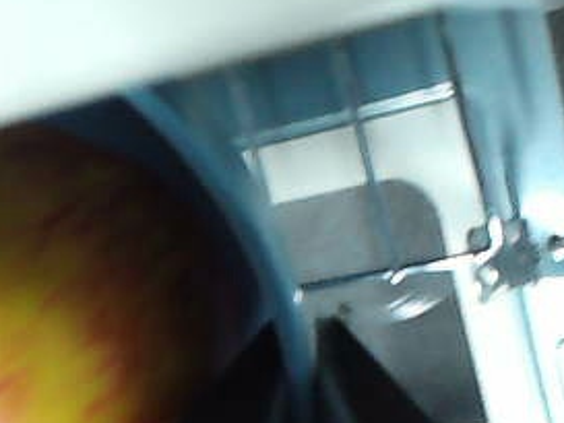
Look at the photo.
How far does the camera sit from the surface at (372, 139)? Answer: About 9.1 inches.
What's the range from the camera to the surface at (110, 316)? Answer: Maybe 4.3 inches.
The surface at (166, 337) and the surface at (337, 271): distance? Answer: ~5.5 inches
